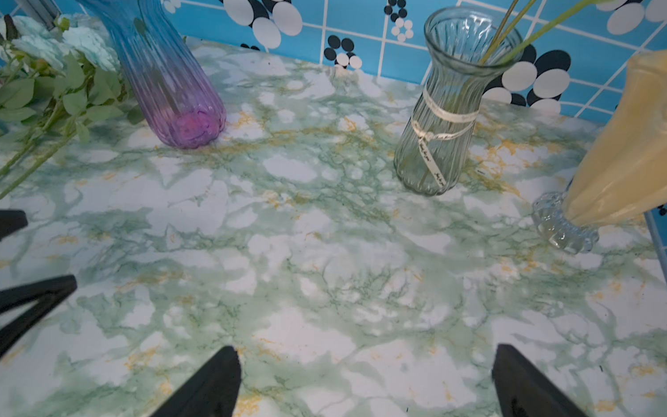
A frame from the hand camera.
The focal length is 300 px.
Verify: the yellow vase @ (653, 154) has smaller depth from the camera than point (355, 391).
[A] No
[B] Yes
B
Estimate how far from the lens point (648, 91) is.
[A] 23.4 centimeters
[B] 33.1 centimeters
A
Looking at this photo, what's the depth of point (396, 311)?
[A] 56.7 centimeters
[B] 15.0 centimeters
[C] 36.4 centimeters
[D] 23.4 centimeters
C
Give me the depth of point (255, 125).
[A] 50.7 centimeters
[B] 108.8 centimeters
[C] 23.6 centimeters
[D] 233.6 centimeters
A
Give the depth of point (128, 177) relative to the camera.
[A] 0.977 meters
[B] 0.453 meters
B
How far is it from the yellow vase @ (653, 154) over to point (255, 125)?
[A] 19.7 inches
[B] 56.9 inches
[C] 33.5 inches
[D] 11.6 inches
A
